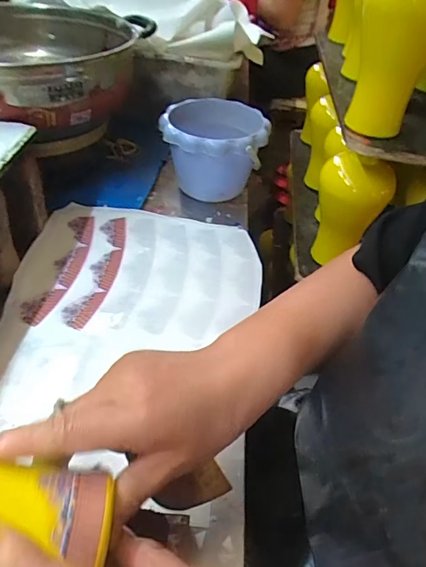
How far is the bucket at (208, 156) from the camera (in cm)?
67.3
